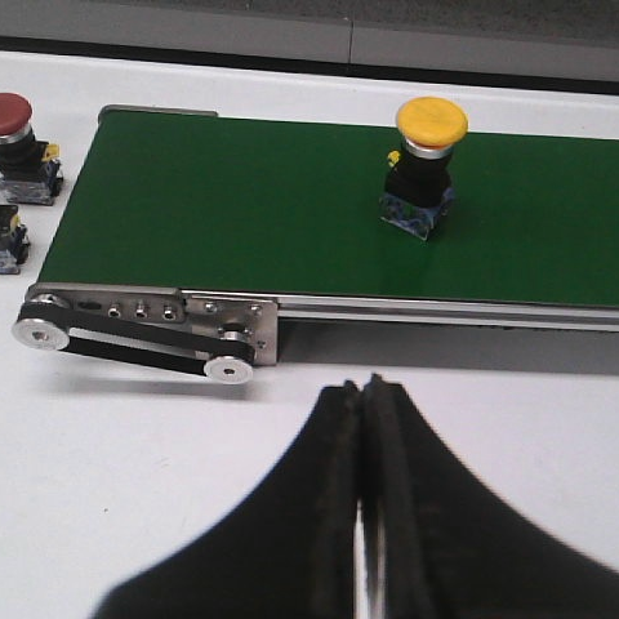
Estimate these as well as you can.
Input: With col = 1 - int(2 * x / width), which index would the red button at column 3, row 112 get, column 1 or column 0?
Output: column 1
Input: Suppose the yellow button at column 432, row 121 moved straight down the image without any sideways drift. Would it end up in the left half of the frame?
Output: no
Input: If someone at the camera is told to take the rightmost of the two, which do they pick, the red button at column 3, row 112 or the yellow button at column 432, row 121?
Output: the yellow button
